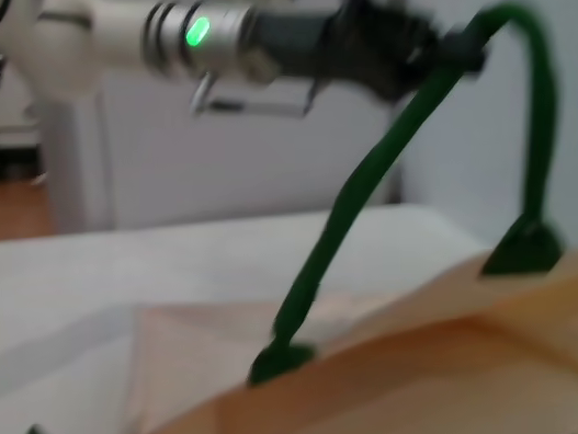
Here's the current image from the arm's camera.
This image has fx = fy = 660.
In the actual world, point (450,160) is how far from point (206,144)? Best guess: 12.8 in.
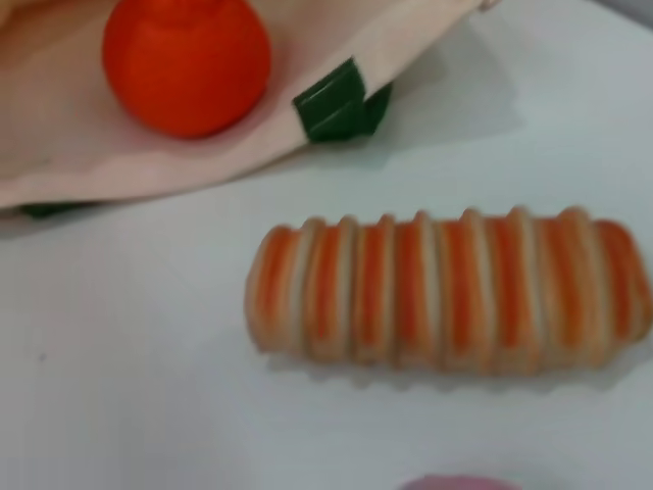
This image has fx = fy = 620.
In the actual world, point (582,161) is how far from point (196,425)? Best guess: 8.4 in.
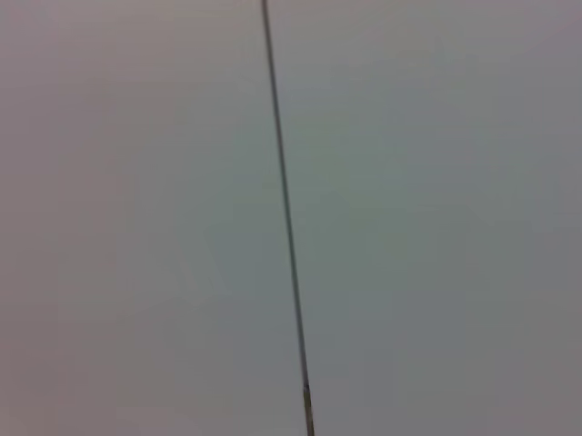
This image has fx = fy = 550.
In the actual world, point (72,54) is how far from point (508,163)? Best guess: 13.1 in.
